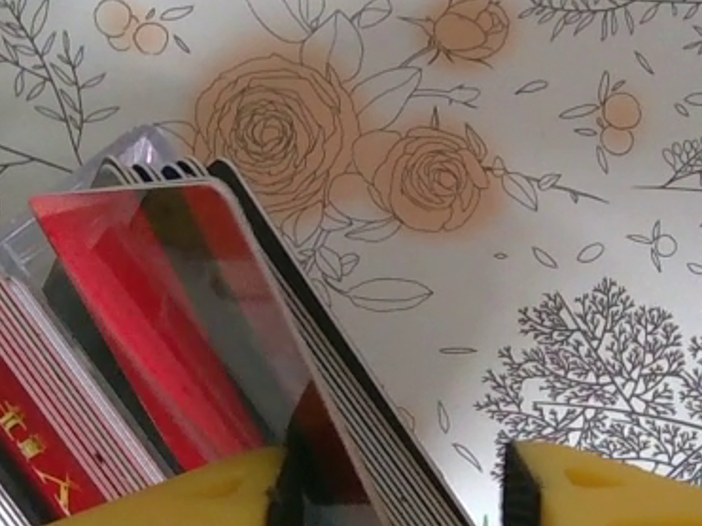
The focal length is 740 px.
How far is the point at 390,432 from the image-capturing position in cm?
10.6

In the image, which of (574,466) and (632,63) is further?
(632,63)

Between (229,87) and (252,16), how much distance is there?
0.062 feet

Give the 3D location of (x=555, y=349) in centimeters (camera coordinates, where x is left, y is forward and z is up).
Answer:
(-5.2, 18.9, -2.2)

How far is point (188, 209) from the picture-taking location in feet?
0.309

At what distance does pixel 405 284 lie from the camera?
0.186 m

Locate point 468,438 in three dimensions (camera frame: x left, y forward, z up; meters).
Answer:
(-0.030, 0.189, -0.044)

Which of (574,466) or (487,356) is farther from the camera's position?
(487,356)

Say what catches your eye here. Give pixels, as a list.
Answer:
- credit cards (192, 292)

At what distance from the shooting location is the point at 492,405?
7.44 inches

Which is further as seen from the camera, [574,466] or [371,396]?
[371,396]

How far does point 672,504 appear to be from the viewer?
73mm

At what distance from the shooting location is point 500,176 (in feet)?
0.608

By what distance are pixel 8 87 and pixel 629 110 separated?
15.5cm

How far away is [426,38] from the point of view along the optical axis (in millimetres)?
182

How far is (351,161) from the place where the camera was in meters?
0.184

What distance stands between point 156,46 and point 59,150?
3.4 centimetres

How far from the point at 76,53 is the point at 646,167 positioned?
0.480 ft
